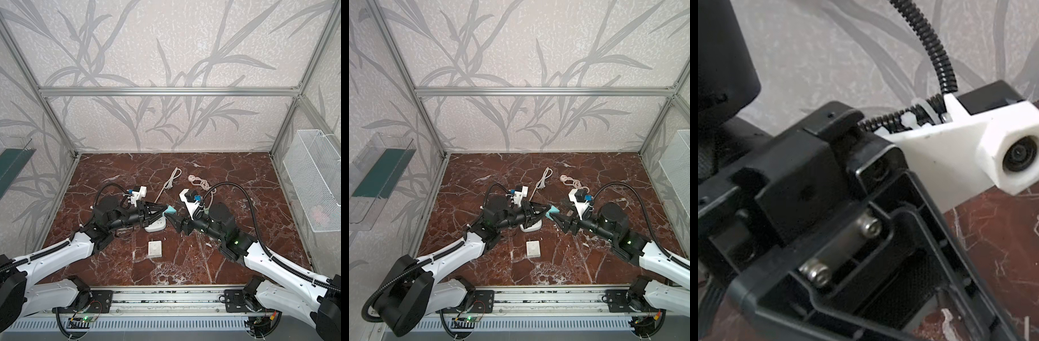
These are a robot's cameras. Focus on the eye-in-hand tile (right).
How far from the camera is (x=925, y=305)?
170mm

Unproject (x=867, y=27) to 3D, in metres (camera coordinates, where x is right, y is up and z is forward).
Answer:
(0.007, 0.207, 0.705)

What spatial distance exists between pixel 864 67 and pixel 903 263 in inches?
23.18

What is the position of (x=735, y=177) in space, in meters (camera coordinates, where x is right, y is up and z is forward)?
(-0.037, -0.002, 0.152)

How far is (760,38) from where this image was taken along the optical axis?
678 millimetres

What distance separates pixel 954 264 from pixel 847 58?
23.87 inches

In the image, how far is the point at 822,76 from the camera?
0.717 meters

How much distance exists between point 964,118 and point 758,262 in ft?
0.319

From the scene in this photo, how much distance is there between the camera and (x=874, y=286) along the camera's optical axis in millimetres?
152

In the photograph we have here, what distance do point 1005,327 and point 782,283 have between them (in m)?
0.067

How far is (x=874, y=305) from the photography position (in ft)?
0.550

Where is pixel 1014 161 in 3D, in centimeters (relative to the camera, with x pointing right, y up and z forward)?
(6.7, 0.4, 19.2)

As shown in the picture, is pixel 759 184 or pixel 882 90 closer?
pixel 759 184

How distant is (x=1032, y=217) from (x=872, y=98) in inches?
13.75

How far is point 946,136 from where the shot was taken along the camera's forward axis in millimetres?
188

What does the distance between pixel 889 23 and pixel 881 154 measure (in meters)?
0.596

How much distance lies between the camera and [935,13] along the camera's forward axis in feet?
2.369

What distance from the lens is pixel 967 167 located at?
195 mm

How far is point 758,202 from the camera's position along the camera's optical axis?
0.478 ft
